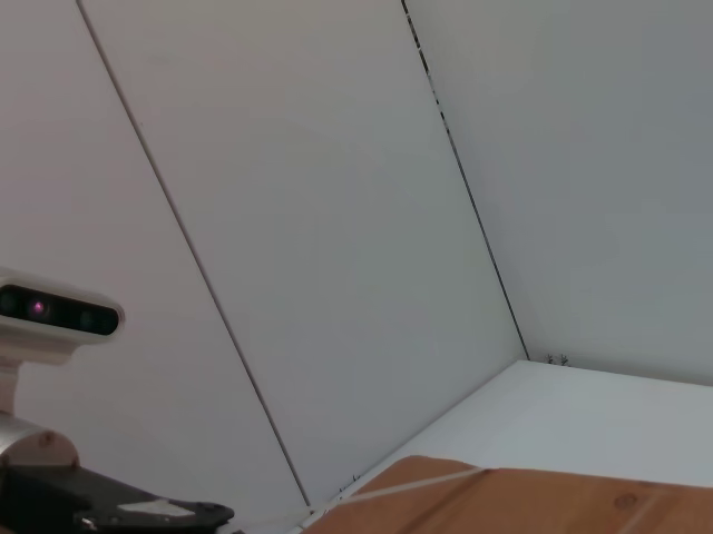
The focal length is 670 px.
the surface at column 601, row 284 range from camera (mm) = 887
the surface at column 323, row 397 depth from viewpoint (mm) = 908
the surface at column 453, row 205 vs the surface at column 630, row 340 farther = surface at column 453, row 205
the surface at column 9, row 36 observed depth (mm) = 706
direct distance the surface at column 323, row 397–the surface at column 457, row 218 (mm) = 337
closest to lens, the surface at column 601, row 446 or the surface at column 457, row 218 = surface at column 601, row 446
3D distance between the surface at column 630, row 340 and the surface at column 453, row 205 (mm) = 314
